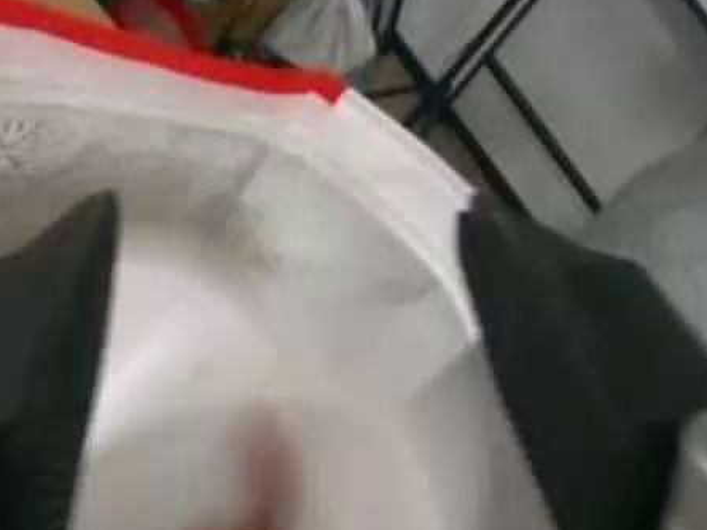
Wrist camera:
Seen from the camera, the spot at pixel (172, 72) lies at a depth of 8 inches.
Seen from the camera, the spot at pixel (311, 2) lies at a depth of 77 inches.
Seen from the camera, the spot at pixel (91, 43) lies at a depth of 8 inches.
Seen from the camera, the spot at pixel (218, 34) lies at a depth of 67 inches.
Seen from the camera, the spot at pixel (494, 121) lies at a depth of 111 inches.
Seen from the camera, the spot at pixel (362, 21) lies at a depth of 77 inches.
